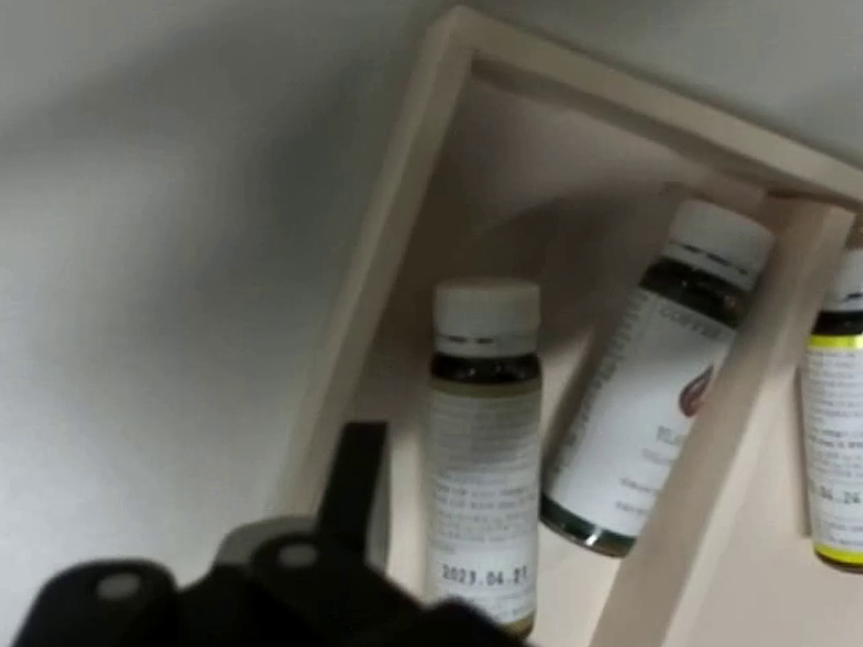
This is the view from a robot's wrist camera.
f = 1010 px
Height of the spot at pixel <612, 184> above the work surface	0.0 centimetres
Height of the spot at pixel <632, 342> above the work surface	2.0 centimetres
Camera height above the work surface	21.3 centimetres
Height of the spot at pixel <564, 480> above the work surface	2.0 centimetres
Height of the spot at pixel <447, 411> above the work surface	2.0 centimetres
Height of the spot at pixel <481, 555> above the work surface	2.4 centimetres
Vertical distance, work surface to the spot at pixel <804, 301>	2.6 centimetres
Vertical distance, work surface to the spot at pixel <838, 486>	2.4 centimetres
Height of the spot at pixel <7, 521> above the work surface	0.0 centimetres
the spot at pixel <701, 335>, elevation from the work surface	2.5 centimetres
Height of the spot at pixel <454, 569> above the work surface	1.9 centimetres
